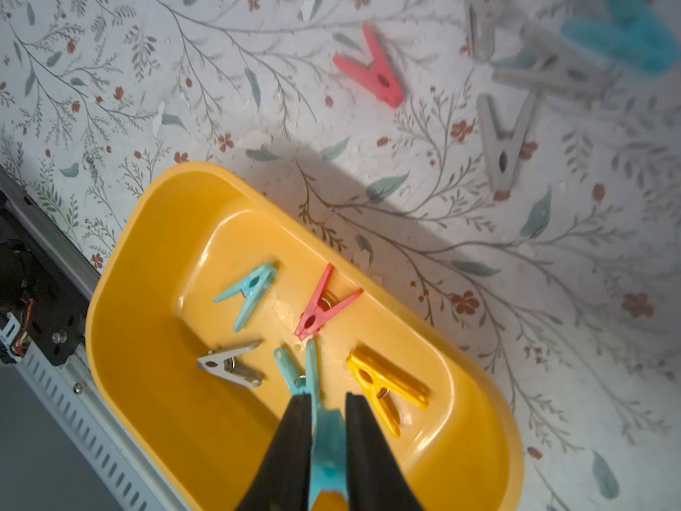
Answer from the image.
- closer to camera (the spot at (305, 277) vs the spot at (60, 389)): spot at (305, 277)
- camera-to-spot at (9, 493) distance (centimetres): 30.9
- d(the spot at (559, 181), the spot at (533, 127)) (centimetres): 3.4
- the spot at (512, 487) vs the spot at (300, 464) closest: spot at (300, 464)
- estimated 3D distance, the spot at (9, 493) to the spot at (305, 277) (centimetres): 43.3
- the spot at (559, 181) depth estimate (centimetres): 17.7
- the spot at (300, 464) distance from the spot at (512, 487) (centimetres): 11.5
